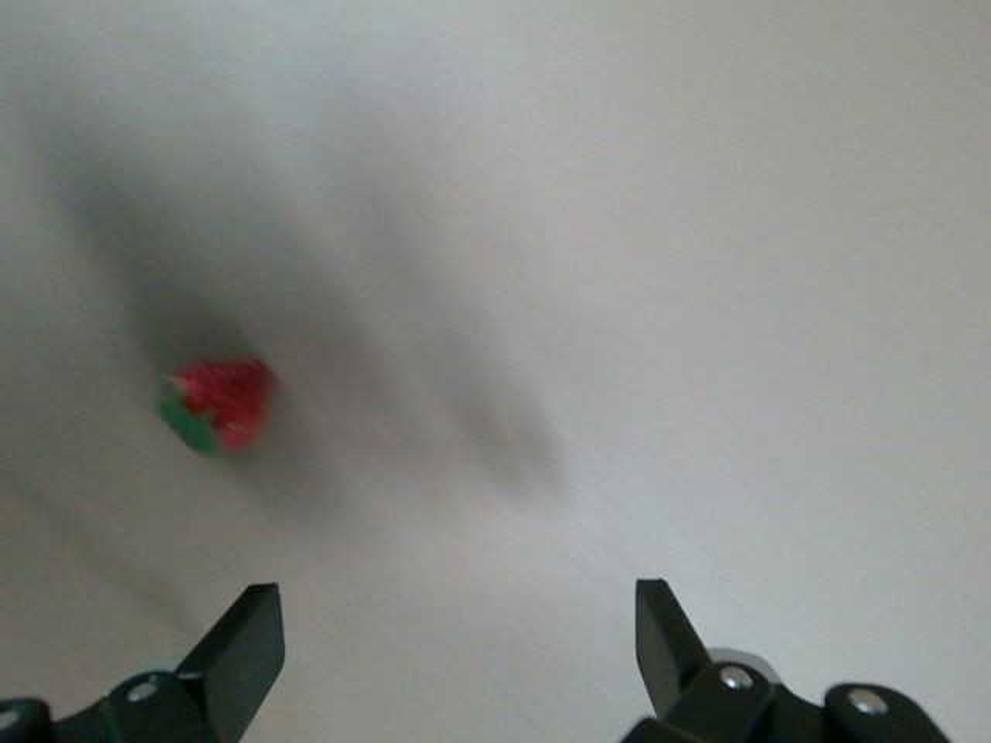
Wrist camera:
What would it take, sideways and vertically, for the arm to point at the strawberry? 8.0 cm to the left; 4.7 cm up
Still short of the strawberry after the jaws advance 5.5 cm straight ahead? no
